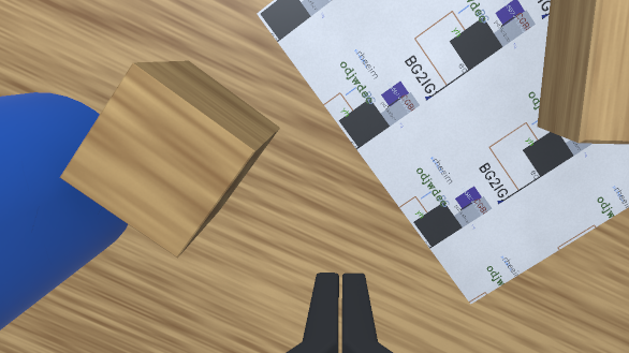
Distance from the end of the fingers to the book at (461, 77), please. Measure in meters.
0.097 m
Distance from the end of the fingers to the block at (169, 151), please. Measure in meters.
0.078 m
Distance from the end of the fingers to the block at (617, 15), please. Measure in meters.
0.118 m
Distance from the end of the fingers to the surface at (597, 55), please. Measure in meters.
0.107 m
